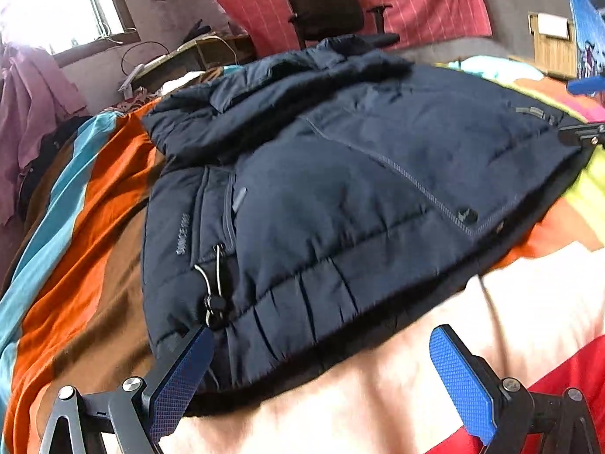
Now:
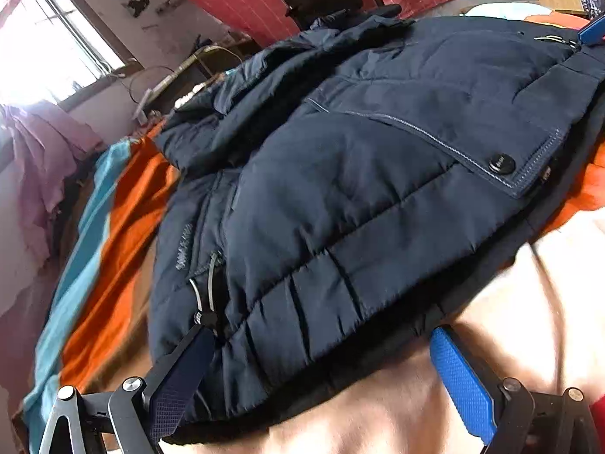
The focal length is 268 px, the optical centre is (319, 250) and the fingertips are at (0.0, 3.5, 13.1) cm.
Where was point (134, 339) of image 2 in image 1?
[112, 316]
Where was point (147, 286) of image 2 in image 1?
[126, 263]
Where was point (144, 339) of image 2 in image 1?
[123, 317]
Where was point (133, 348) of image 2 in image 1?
[110, 325]
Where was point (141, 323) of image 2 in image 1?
[120, 300]
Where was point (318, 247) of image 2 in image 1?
[324, 256]
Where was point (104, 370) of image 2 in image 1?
[75, 344]
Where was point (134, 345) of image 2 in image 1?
[111, 322]
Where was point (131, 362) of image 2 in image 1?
[107, 339]
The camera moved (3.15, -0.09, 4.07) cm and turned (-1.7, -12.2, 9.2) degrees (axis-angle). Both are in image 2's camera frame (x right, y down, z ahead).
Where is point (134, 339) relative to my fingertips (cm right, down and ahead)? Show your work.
In image 1: (112, 316)
Lens distortion: noticeable, but triangulation still works here
With the camera's turn undone = (112, 316) rotated by (1.7, 12.2, -9.2) degrees = (203, 324)
Parallax in x = 203 - 134 = 69 px
Pixels from centre = 203 - 319 = -116 px
Depth = (focal length * move right - pixels from centre * move ahead) / parallax = (268 * 3.15 - (-116) * 4.07) / 69 = (844.2 - (-472.12)) / 69 = 1316.32 / 69 = 19.1 cm
Right of the camera ≈ -16.8 cm
Down from the camera ≈ 8.2 cm
Offset = (right, down, depth) - fingertips = (-16.8, 8.2, 19.1) - (0.0, 3.5, 13.1) = (-16.8, 4.7, 6.0) cm
Between the fingers? no
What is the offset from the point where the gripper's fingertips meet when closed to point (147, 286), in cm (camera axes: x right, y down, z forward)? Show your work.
In image 1: (126, 263)
Lens distortion: too large to triangulate
Depth by eye ≈ 27.0 cm
Right of the camera ≈ -20.5 cm
Down from the camera ≈ 4.3 cm
Offset = (right, down, depth) - fingertips = (-20.5, 4.3, 27.0) - (0.0, 3.5, 13.1) = (-20.5, 0.8, 13.9) cm
Between the fingers? no
